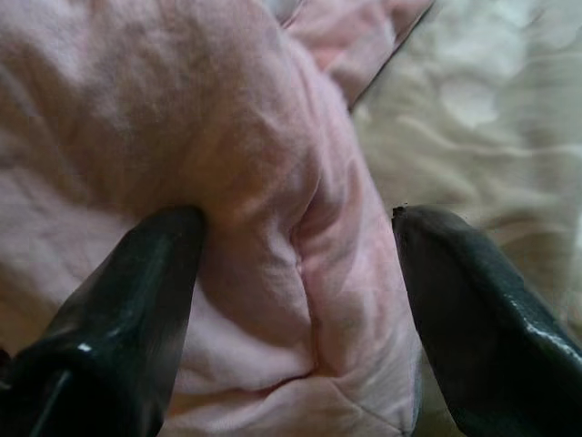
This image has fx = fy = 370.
Ranking the spot at pixel (356, 96) and the spot at pixel (157, 124) by depth, the farther comes out as the spot at pixel (356, 96).
Of the spot at pixel (559, 33) and the spot at pixel (215, 417), the lower depth value goes to the spot at pixel (215, 417).
Of the spot at pixel (476, 47) and the spot at pixel (568, 347), the shallower in depth is the spot at pixel (568, 347).
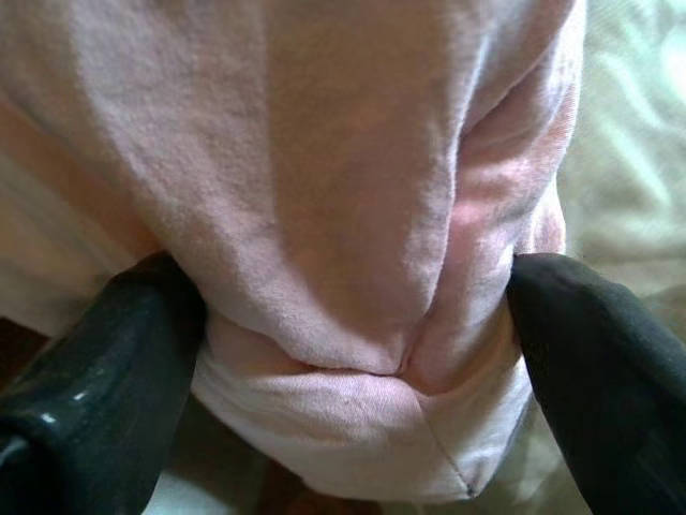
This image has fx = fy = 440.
Ranking the spot at pixel (344, 75) and the spot at pixel (578, 266) by depth, the farther comes out as the spot at pixel (578, 266).
Of the spot at pixel (414, 415) and the spot at pixel (626, 332), the lower depth value goes to the spot at pixel (626, 332).
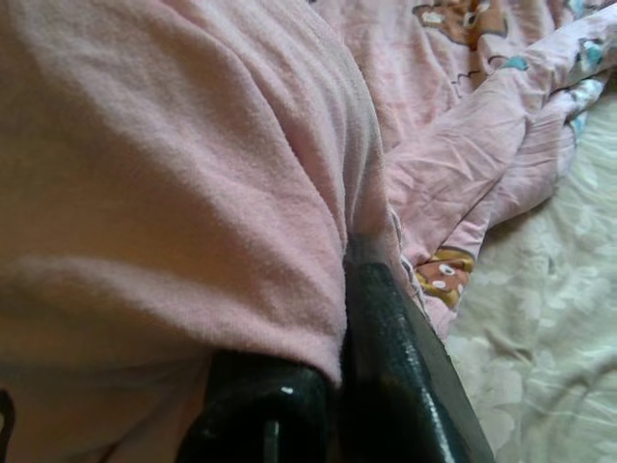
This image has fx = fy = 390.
Ranking the spot at pixel (542, 260) and the spot at pixel (554, 412) by depth, the farther comes out as the spot at pixel (542, 260).
Of the spot at pixel (352, 315) and the spot at pixel (548, 46), the lower depth value goes to the spot at pixel (352, 315).
